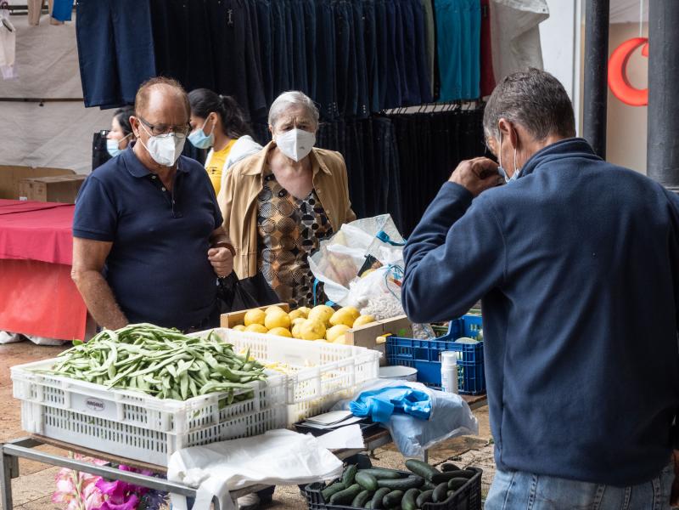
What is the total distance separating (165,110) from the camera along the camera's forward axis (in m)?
3.81

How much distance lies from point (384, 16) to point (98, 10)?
2.76 m

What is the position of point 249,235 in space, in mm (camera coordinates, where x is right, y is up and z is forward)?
(-465, 99, 4969)

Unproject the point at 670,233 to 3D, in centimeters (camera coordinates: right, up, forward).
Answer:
(75, 5, 216)

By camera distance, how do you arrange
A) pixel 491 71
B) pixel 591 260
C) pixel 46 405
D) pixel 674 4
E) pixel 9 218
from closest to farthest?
pixel 591 260
pixel 46 405
pixel 674 4
pixel 9 218
pixel 491 71

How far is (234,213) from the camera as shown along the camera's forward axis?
199 inches

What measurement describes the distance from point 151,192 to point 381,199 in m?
4.79

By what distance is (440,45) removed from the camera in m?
8.86

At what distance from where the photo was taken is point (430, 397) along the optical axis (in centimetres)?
313

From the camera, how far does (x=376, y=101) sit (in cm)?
830

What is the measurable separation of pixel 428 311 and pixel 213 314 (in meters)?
2.09

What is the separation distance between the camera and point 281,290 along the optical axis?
4.94m

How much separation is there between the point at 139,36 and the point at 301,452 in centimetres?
443

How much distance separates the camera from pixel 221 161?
19.2ft

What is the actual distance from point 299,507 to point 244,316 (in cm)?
118

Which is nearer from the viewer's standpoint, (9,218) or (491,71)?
(9,218)

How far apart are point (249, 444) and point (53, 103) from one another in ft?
24.6

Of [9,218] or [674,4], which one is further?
[9,218]

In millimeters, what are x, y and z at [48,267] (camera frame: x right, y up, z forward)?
(-2189, -93, 7211)

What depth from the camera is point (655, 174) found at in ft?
16.9

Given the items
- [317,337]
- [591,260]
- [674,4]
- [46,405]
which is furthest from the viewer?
[674,4]

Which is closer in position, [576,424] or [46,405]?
[576,424]

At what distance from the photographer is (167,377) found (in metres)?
2.70
